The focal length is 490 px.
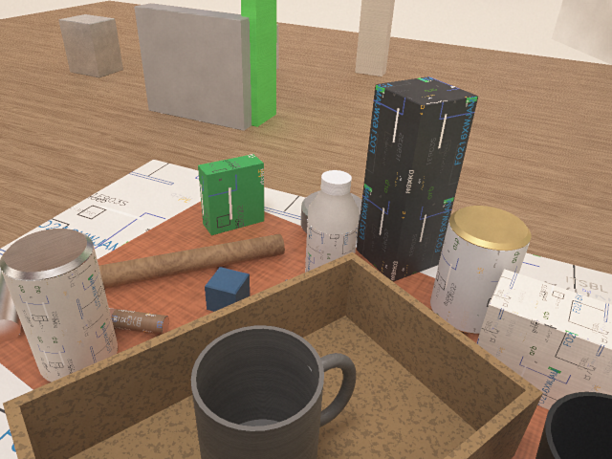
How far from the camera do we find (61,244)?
0.383m

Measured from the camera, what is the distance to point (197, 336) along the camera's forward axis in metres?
0.383

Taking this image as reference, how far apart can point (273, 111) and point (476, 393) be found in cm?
248.9

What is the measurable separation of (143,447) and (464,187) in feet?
6.369

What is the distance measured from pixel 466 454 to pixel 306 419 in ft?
0.332

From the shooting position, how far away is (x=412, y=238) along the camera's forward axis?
0.531m

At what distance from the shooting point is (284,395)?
36.9cm

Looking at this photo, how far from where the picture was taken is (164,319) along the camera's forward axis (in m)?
0.467

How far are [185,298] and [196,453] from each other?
0.182 m

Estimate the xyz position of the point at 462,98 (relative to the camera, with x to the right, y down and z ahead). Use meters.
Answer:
(0.148, -0.125, 0.464)

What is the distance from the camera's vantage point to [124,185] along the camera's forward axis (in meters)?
0.719

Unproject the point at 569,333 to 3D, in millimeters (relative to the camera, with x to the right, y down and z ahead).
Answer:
(201, 79, 374)

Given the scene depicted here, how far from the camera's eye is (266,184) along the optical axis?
6.770 feet

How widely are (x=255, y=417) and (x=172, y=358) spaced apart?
81mm

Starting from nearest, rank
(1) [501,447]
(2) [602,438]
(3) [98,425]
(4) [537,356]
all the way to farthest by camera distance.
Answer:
(2) [602,438] → (1) [501,447] → (3) [98,425] → (4) [537,356]

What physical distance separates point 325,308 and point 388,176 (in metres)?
0.152

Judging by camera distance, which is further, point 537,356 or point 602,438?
point 537,356

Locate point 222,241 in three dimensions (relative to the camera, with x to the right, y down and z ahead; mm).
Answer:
(-104, 15, 608)

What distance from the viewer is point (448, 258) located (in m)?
0.467

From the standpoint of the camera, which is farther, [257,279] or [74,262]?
[257,279]

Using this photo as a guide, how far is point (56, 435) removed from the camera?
344mm

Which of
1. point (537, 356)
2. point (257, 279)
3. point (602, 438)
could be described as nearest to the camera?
point (602, 438)

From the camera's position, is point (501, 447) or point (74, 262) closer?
point (501, 447)
